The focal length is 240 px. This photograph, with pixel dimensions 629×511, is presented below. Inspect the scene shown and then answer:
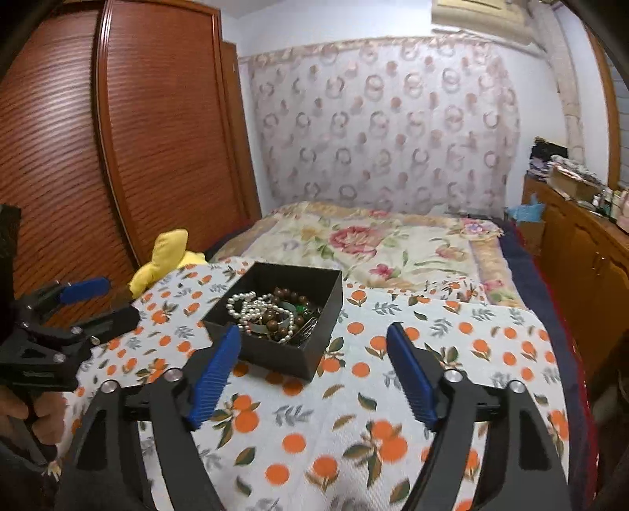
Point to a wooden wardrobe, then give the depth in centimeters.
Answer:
(138, 157), 67.4 centimeters

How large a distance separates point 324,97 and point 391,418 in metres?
2.151

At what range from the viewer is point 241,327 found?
0.912 feet

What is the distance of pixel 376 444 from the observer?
6.50 inches

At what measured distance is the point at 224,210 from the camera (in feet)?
3.991

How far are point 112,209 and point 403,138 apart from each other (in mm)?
1957

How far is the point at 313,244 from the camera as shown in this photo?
111.4cm

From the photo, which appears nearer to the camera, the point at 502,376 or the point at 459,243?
the point at 502,376

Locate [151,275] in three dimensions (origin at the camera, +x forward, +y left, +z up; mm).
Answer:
(557, 440, -27)

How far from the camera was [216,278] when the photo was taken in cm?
42.6

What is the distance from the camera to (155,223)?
0.811m

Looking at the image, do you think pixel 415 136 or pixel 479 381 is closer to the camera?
pixel 479 381

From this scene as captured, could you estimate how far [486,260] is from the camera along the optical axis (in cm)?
82.7

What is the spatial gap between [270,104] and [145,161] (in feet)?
5.149

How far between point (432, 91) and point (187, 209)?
189.8 centimetres

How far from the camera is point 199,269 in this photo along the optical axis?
1.520 feet

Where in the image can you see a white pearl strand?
(248, 305)

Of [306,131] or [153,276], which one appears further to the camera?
[306,131]

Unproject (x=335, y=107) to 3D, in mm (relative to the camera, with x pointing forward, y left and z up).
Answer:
(1698, -189, 1314)

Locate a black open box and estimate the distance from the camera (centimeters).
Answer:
(275,356), 22.7 centimeters
